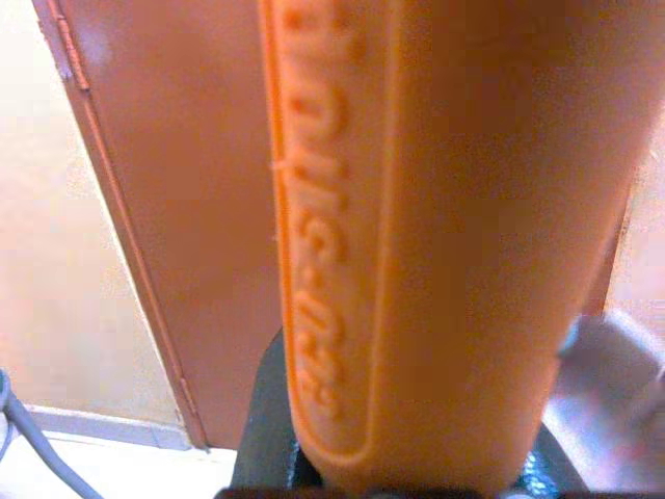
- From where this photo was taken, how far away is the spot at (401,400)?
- 6.1 centimeters.
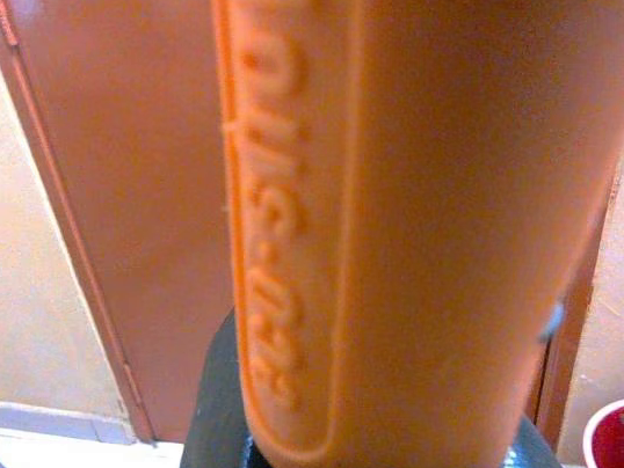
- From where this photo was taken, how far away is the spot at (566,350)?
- 78.8 centimeters.
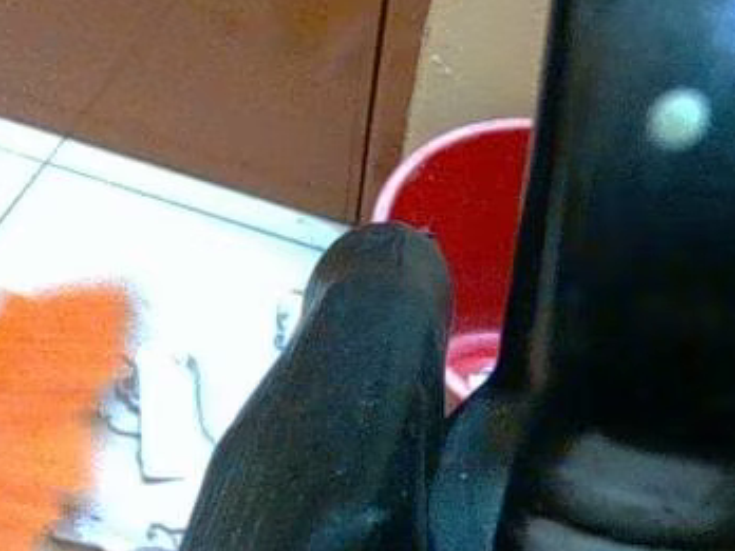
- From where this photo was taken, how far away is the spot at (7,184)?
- 95.0 centimeters.
